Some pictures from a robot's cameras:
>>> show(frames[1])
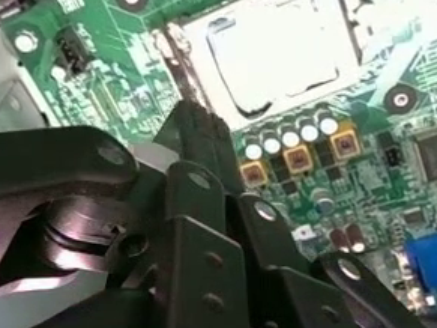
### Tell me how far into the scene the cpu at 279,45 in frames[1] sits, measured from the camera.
0.212m

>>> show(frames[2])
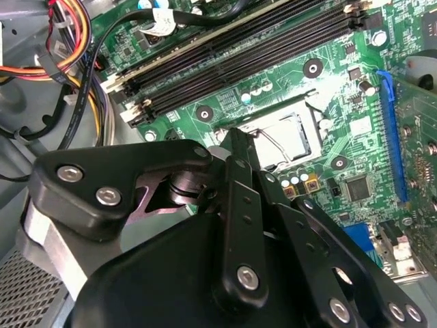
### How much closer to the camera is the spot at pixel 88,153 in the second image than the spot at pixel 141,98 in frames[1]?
0.147m

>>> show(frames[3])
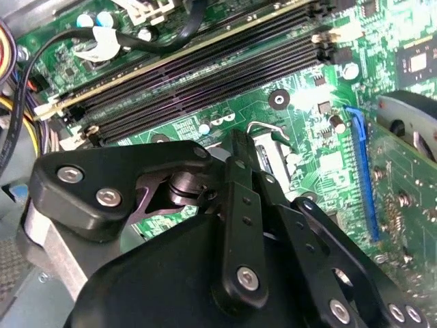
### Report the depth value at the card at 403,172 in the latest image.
0.118m

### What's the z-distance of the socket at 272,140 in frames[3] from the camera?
0.159m

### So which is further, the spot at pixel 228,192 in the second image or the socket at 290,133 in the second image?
the socket at 290,133 in the second image

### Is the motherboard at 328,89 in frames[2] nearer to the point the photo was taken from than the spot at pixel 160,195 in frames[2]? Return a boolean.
false

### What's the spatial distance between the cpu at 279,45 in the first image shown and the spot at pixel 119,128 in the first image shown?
0.071m

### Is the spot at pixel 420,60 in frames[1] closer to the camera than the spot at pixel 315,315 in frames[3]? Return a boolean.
false

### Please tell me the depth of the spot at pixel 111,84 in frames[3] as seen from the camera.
0.111m

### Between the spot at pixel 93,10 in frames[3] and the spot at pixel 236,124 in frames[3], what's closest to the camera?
the spot at pixel 93,10 in frames[3]

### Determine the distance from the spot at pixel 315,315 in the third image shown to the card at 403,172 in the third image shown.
0.086m

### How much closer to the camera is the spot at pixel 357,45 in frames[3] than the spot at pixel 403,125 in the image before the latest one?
0.025m

